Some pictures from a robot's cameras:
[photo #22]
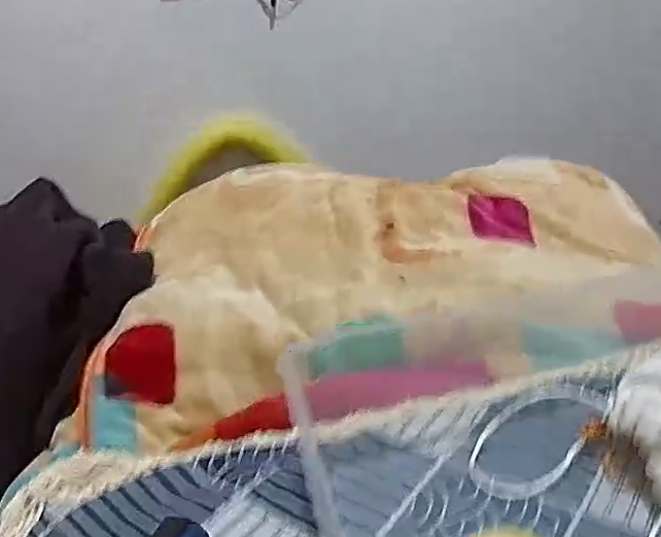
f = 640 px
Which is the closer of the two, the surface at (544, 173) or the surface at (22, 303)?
The surface at (22, 303)
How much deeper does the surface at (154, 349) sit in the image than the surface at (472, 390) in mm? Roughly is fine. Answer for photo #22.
300 millimetres
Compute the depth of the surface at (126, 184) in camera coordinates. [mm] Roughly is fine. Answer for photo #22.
1528 millimetres
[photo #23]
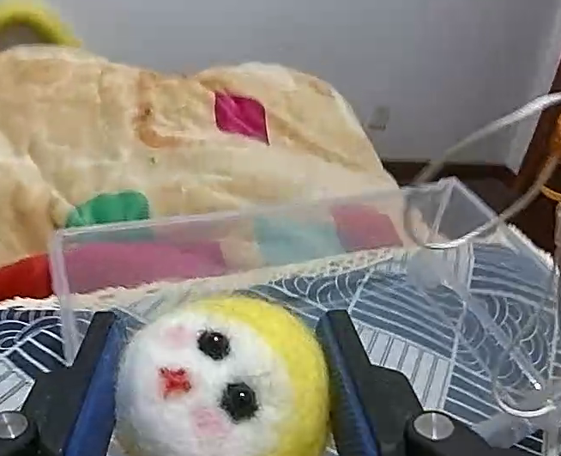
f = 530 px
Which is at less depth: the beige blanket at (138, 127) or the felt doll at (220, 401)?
The felt doll
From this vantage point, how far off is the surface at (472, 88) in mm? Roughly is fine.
2082 millimetres
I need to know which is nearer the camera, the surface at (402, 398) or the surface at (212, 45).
The surface at (402, 398)
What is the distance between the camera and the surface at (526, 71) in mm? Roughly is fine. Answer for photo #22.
1539 millimetres
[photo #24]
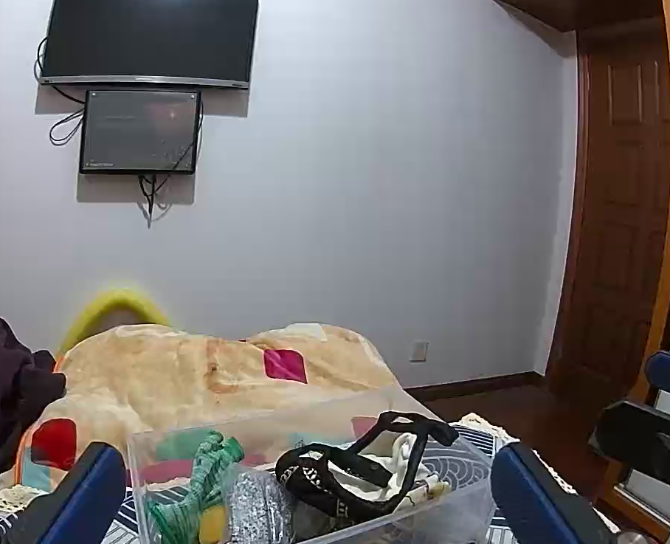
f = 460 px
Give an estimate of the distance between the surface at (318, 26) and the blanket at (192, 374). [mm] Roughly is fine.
1440 millimetres
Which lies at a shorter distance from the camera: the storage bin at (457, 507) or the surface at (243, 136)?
The storage bin at (457, 507)
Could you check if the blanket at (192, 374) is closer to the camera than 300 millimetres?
No
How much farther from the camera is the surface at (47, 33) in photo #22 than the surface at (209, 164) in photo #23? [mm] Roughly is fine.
692 millimetres
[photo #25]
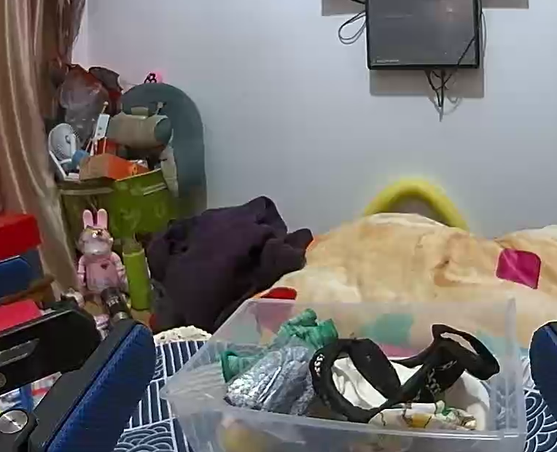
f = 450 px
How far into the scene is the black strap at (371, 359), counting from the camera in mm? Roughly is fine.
300 millimetres
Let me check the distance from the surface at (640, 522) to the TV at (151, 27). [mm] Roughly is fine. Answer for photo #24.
2334 millimetres
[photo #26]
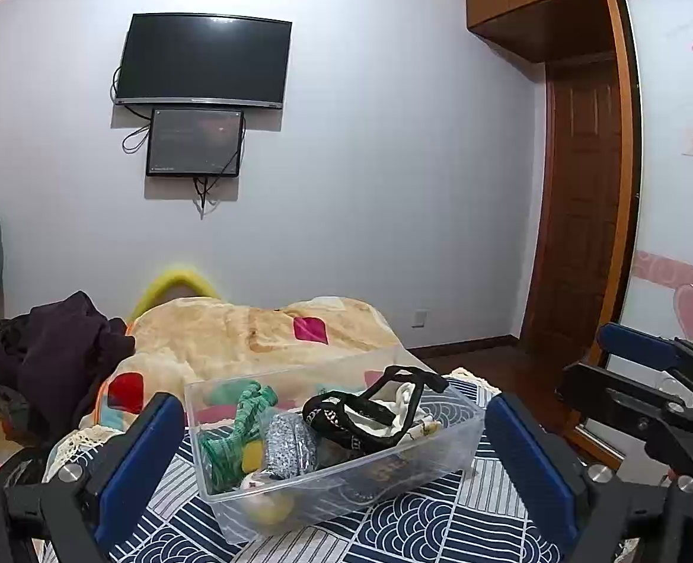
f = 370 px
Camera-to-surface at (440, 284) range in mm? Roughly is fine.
2102 millimetres
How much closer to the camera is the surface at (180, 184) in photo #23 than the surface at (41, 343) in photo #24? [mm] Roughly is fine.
778 millimetres
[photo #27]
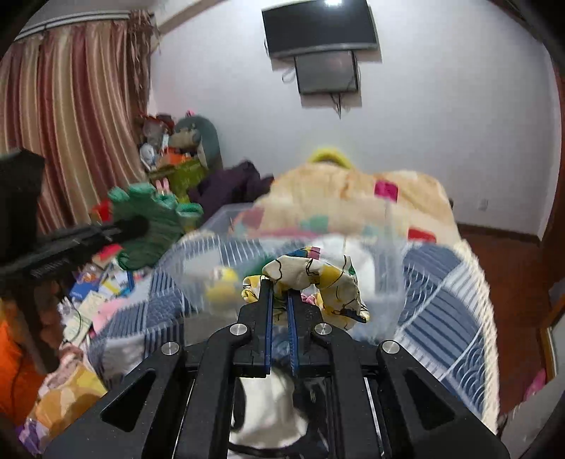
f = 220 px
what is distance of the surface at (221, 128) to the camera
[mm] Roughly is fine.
1651 millimetres
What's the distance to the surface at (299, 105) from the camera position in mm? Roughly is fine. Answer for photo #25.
1736 millimetres
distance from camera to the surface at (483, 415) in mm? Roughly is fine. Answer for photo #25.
273 millimetres
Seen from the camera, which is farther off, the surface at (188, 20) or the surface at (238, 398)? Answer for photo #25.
The surface at (188, 20)
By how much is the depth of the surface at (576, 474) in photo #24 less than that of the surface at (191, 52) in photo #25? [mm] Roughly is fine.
385 millimetres
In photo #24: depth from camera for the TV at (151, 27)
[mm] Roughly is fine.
1304 millimetres
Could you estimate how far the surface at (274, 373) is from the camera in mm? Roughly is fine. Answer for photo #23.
98 millimetres
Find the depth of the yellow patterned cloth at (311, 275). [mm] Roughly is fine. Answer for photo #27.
110 millimetres
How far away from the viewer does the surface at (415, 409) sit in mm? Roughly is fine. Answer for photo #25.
243 millimetres
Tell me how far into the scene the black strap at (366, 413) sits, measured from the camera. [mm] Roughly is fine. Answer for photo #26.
305 millimetres
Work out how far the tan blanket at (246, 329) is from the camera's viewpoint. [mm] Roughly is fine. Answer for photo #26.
835 millimetres
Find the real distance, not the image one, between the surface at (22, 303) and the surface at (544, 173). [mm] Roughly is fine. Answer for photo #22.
697 millimetres
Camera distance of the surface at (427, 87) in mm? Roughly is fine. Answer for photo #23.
1979 millimetres
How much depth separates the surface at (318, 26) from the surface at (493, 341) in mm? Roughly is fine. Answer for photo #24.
660 millimetres
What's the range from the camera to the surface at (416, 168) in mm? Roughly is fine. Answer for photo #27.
1251 millimetres
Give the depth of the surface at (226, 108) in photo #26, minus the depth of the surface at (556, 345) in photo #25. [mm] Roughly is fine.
1273 millimetres
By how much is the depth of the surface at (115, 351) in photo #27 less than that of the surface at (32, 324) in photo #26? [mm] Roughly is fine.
383 millimetres
